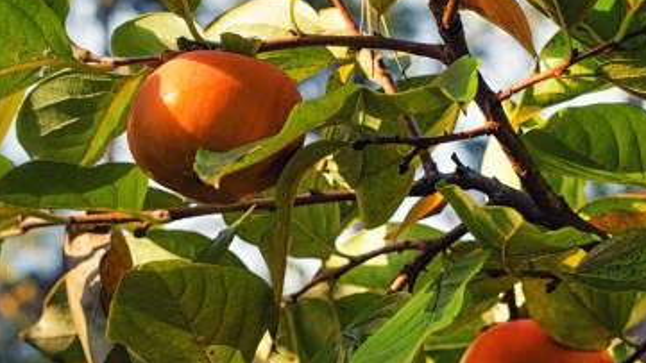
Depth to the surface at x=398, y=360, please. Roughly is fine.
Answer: 708 mm
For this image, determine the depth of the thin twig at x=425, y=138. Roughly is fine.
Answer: 770 mm
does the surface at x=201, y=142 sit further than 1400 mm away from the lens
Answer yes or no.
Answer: No
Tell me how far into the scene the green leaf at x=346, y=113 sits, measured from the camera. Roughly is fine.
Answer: 727 mm
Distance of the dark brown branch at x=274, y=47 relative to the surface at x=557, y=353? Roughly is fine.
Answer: 184 mm
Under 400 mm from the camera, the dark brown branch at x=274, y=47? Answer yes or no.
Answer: No
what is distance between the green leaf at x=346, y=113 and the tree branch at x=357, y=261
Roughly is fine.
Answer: 137 mm
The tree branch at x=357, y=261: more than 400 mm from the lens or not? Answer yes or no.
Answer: Yes
